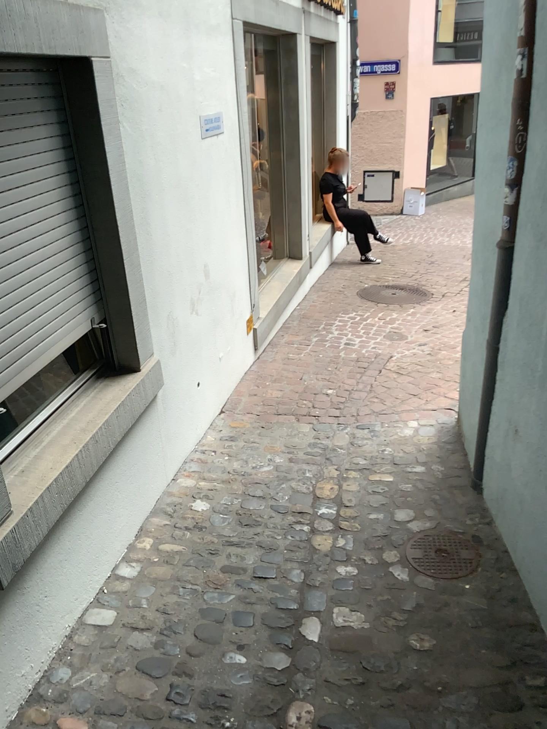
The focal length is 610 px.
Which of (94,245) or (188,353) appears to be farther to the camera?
(188,353)

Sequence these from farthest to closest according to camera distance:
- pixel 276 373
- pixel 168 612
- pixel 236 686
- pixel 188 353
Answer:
pixel 276 373
pixel 188 353
pixel 168 612
pixel 236 686

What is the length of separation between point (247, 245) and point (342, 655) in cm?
278

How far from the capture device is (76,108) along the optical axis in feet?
6.78

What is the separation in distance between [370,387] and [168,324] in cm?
160

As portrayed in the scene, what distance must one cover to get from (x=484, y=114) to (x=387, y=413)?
172cm

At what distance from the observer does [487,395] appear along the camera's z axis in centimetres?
253

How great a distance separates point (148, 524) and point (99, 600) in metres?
0.46

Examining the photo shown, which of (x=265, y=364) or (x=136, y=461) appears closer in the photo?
(x=136, y=461)

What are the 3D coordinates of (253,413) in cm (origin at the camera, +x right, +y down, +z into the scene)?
(-11, 34, 360)

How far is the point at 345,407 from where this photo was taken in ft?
11.9

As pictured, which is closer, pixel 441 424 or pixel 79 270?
pixel 79 270

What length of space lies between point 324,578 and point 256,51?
4.13 m

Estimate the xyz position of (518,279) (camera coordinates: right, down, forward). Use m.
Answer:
(0.86, -0.27, 2.11)

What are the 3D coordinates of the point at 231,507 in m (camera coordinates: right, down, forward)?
(-0.19, 0.67, 2.71)

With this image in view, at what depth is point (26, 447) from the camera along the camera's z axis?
1953 millimetres

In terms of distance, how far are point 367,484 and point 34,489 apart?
1.59 metres

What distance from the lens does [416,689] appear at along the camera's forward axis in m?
1.80

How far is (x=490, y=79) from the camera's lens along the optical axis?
2326mm

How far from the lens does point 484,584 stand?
2178 millimetres

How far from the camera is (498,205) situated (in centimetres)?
226

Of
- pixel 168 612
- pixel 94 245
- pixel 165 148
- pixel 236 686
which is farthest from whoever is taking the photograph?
pixel 165 148

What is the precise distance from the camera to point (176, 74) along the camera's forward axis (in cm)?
274
